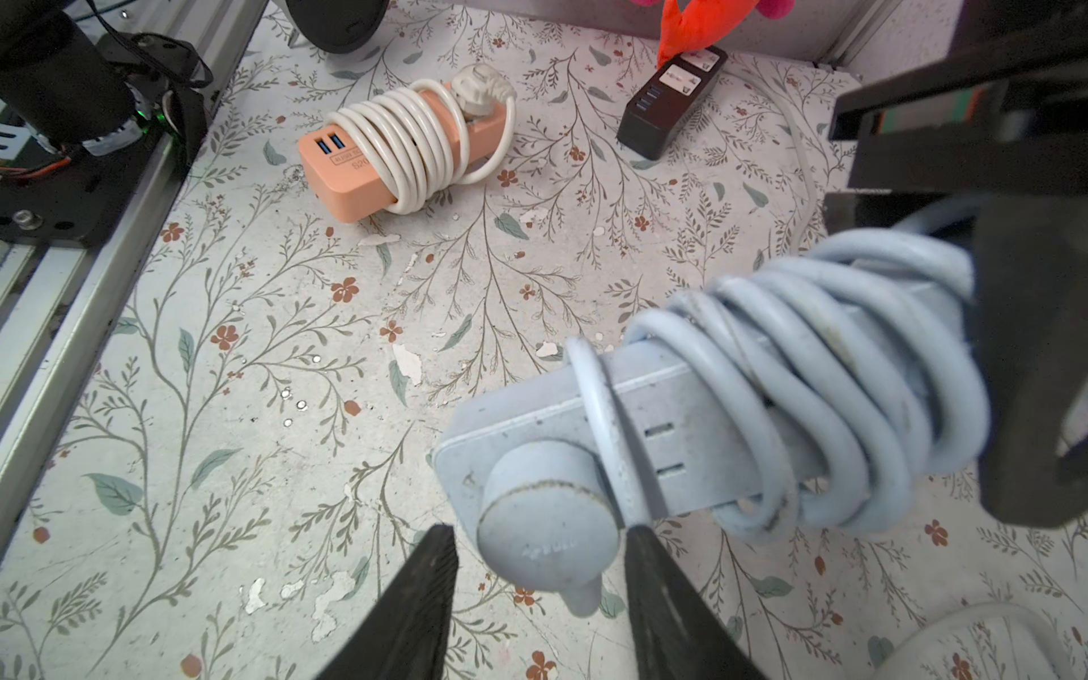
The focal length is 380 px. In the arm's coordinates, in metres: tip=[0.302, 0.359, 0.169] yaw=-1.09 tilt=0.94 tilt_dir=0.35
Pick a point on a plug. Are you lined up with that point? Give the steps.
Plug: at (547, 517)
Spot straight below the gripper: (542, 549)
Offset right in the image ≈ 0.000 m
Offset up in the image ≈ 0.006 m
Image right, in the arm's axes = (cos(yaw), sin(yaw)) = (cos(-1.09), sin(-1.09)) = (0.462, -0.887)
Image up, in the arm's axes = (-sin(yaw), cos(yaw)) = (0.887, 0.462)
Move = offset right × image right + offset up × image up = 0.000 × (0.462, -0.887) + 0.006 × (0.887, 0.462) = (0.005, 0.003) m
Target = tip + move = (0.302, 0.359) + (0.005, 0.003) = (0.307, 0.362) m
Length of the move = √(0.005² + 0.003²) = 0.006 m
Lined up (within 0.02 m)? 0.006 < 0.02, so yes
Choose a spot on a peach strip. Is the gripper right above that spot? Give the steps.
Peach strip: at (347, 170)
Spot straight below the gripper: (542, 549)
Offset right in the image ≈ -0.115 m
Offset up in the image ≈ 0.205 m
Image right, in the arm's axes = (cos(yaw), sin(yaw)) = (cos(-1.09), sin(-1.09)) = (0.462, -0.887)
Image up, in the arm's axes = (-sin(yaw), cos(yaw)) = (0.887, 0.462)
Move = offset right × image right + offset up × image up = -0.115 × (0.462, -0.887) + 0.205 × (0.887, 0.462) = (0.129, 0.197) m
Target = tip + move = (0.302, 0.359) + (0.129, 0.197) = (0.431, 0.556) m
Length of the move = √(0.129² + 0.197²) = 0.235 m
Lined up (within 0.02 m)? 0.235 ≥ 0.02, so no
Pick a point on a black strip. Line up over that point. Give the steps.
Black strip: at (664, 112)
Spot straight below the gripper: (542, 549)
Offset right in the image ≈ 0.137 m
Offset up in the image ≈ 0.341 m
Image right, in the arm's axes = (cos(yaw), sin(yaw)) = (cos(-1.09), sin(-1.09)) = (0.462, -0.887)
Image up, in the arm's axes = (-sin(yaw), cos(yaw)) = (0.887, 0.462)
Move = offset right × image right + offset up × image up = 0.137 × (0.462, -0.887) + 0.341 × (0.887, 0.462) = (0.366, 0.036) m
Target = tip + move = (0.302, 0.359) + (0.366, 0.036) = (0.668, 0.395) m
Length of the move = √(0.366² + 0.036²) = 0.368 m
Already lined up (within 0.02 m)? 0.368 ≥ 0.02, so no
